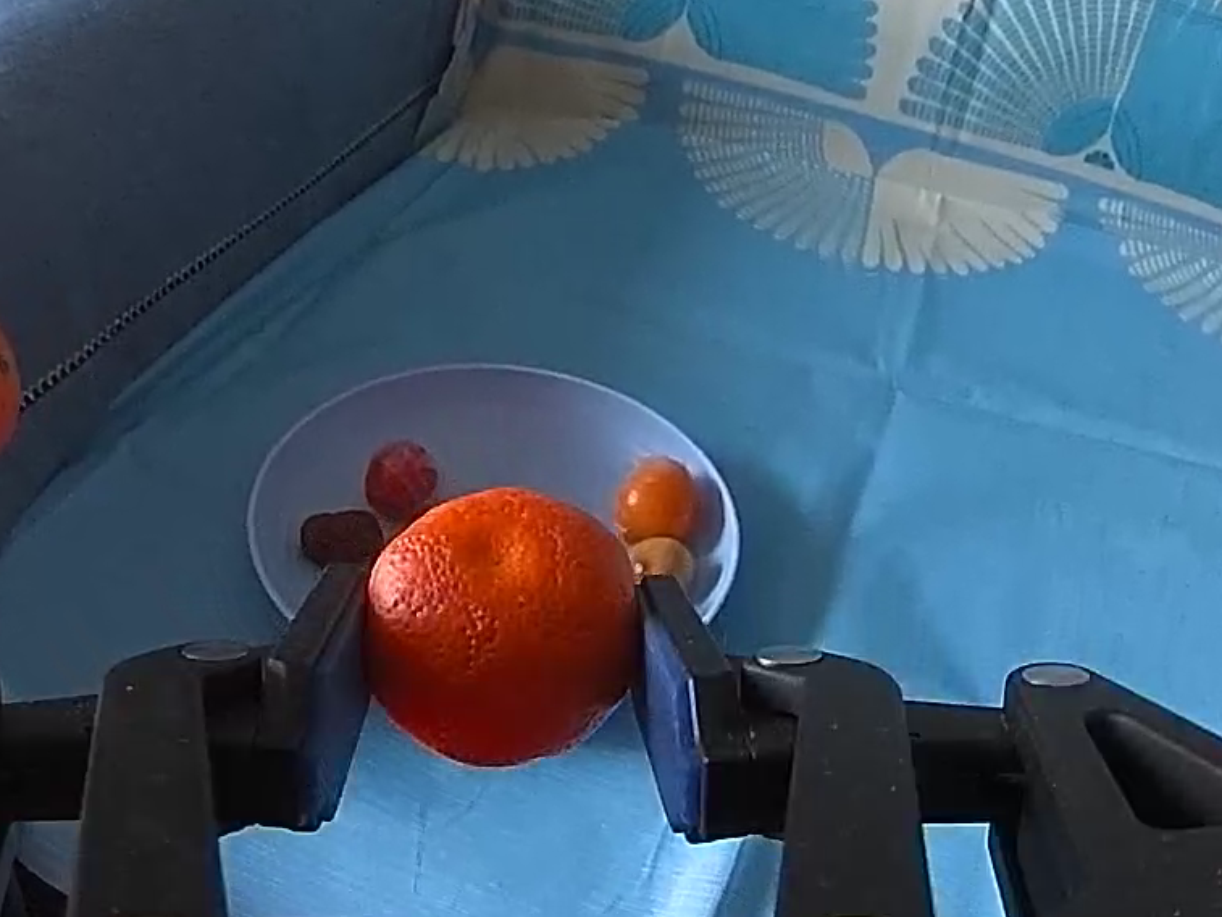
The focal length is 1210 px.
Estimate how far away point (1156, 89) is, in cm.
70.0
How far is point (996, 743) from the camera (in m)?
0.087
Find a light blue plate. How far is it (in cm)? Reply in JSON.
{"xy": [501, 427], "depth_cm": 53.9}
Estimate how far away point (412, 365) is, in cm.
59.4
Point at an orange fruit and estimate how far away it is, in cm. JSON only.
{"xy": [501, 615], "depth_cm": 12.0}
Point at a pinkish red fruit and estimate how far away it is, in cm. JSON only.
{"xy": [402, 477], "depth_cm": 49.3}
